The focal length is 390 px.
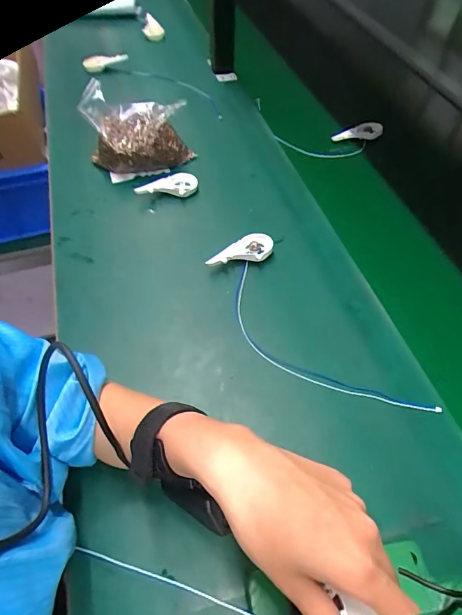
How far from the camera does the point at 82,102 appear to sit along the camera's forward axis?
2.099ft

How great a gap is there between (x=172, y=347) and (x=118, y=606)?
0.791 feet

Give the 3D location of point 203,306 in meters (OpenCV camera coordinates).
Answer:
(-0.035, -0.001, 0.495)

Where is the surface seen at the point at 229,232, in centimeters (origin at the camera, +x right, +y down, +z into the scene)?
(-0.2, -10.7, 55.8)

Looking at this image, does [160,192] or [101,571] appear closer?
[101,571]

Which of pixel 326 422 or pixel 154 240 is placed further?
pixel 154 240

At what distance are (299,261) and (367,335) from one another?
13.9cm

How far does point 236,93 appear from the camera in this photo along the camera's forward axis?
2.799 feet

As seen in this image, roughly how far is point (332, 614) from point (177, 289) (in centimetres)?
38.2

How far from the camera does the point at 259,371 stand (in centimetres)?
43.4

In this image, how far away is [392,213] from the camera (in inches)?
34.40

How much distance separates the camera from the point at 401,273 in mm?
863

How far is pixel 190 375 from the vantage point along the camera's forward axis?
17.25 inches

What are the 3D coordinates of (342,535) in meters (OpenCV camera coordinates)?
(0.056, 0.115, 0.196)

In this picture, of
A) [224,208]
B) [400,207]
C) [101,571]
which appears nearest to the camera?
[101,571]

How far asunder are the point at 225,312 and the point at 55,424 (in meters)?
0.243

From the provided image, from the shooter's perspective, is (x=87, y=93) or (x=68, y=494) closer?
(x=68, y=494)

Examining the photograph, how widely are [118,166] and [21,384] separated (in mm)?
473

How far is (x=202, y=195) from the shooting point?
2.038ft

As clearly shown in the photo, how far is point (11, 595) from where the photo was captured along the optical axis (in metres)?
0.210

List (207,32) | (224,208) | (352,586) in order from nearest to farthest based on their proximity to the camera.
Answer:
(352,586)
(224,208)
(207,32)

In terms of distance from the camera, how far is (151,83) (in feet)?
2.860

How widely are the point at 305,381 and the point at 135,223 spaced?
1.143 ft
